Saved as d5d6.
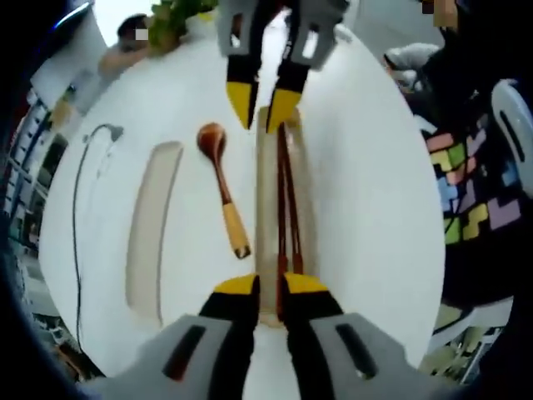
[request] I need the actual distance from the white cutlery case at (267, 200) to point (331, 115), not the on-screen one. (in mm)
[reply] 158
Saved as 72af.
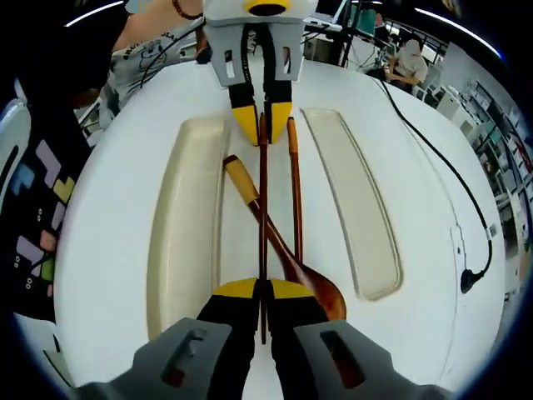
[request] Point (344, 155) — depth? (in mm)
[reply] 180
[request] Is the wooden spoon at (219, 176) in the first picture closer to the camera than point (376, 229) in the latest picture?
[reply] No
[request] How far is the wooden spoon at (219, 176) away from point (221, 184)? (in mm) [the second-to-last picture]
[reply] 12
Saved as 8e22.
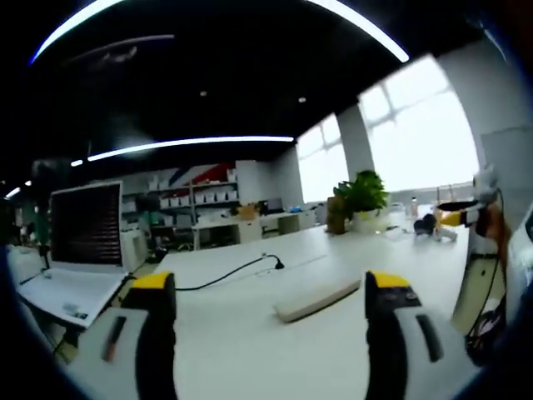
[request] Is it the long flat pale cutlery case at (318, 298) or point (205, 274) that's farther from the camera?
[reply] point (205, 274)
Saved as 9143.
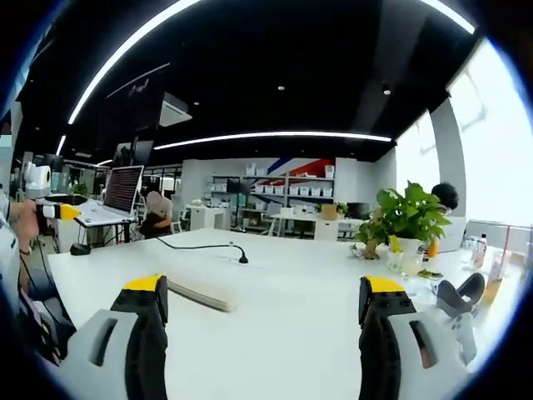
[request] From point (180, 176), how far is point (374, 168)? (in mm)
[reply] 6375
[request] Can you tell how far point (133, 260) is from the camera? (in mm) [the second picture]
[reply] 120
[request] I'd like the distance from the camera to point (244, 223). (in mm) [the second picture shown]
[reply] 142
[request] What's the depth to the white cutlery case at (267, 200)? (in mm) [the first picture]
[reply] 177
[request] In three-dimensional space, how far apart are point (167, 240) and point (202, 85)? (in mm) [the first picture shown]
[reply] 288
